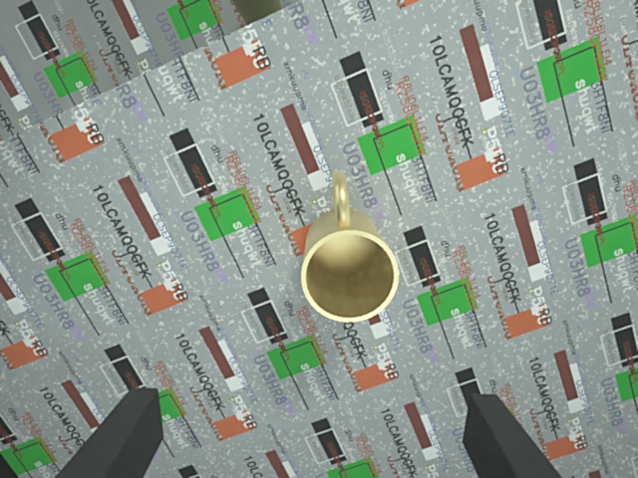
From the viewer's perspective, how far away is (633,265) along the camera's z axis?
35.0 centimetres

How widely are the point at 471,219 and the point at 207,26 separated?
0.885 m

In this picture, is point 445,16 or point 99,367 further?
point 99,367

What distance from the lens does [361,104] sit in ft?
1.036

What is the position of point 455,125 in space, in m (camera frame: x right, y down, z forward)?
(0.116, -0.097, 0.320)

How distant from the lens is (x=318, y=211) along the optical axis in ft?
1.110

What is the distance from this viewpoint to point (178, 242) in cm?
34.6

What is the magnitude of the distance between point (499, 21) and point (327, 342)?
1.037ft

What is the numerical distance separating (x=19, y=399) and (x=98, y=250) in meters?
0.192

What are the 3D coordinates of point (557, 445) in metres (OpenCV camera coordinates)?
(0.255, 0.221, 0.400)

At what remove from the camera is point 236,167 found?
0.329 m

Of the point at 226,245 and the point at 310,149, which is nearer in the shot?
the point at 310,149

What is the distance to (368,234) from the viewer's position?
251 mm

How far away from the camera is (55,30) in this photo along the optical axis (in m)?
0.935

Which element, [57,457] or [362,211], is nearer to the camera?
[362,211]

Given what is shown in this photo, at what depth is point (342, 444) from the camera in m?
0.400

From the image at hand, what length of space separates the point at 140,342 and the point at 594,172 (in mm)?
451

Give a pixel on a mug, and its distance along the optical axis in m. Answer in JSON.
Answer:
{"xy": [347, 262], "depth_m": 0.346}
